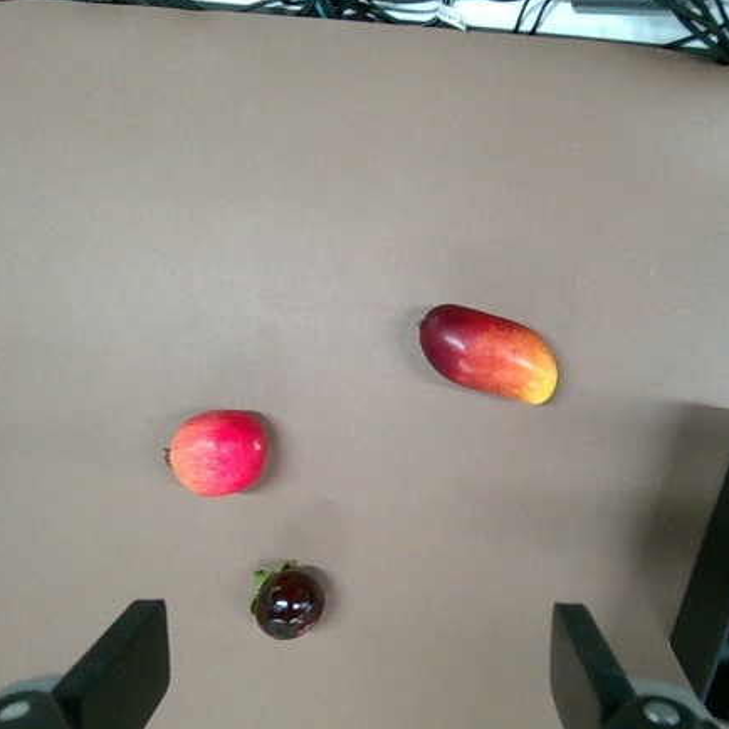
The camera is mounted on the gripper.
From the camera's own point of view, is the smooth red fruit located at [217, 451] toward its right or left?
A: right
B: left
B
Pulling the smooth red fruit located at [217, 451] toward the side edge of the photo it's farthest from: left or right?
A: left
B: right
B
